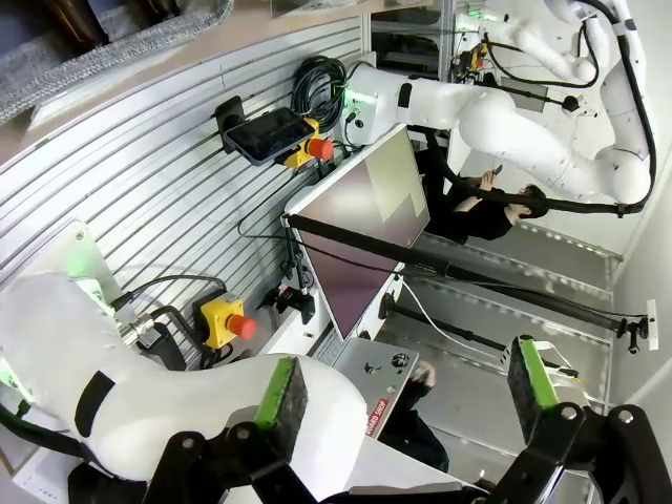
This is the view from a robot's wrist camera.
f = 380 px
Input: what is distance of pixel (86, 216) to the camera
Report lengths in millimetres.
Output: 397 millimeters.
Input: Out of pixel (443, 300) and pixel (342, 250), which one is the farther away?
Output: Pixel (443, 300).
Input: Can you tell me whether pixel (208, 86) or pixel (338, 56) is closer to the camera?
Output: Pixel (208, 86).
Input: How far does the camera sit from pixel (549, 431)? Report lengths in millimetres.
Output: 78 millimeters.
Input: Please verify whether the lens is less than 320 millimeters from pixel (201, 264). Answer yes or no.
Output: No.
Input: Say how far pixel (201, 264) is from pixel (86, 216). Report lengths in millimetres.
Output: 247 millimeters.
